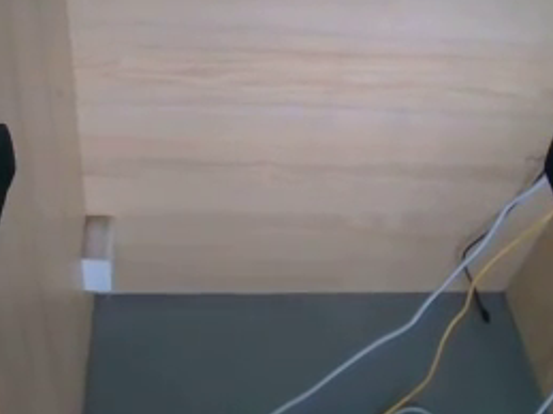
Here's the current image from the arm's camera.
So how much further back is pixel 490,408 than pixel 120,131, then? In millimetres, please. No need to be exact.
=> 271
So how much further back is pixel 517,306 than pixel 280,180, then? In millimetres, please. No need to be exact.
=> 249
So how much further back is pixel 289,336 than pixel 22,278, then? In millimetres, please. No need to be exact.
=> 656
